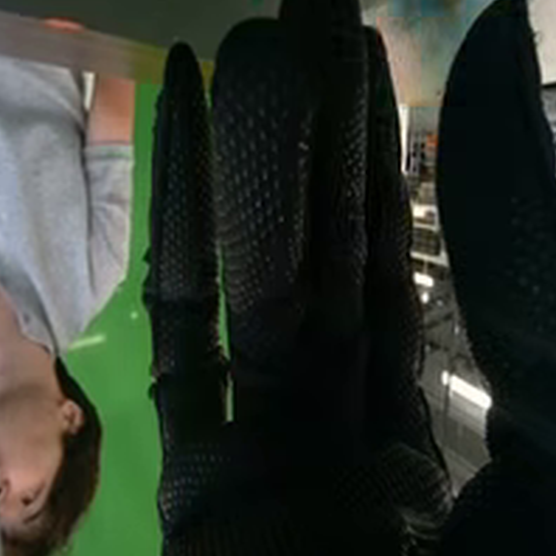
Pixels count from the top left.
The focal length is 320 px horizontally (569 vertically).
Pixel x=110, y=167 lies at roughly 72 centimeters from the camera.
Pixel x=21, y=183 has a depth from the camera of 62 centimeters.
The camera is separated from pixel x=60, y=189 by 66 centimeters.
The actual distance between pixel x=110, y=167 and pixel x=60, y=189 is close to 10 centimeters.
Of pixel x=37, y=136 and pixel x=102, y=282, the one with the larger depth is pixel x=102, y=282.
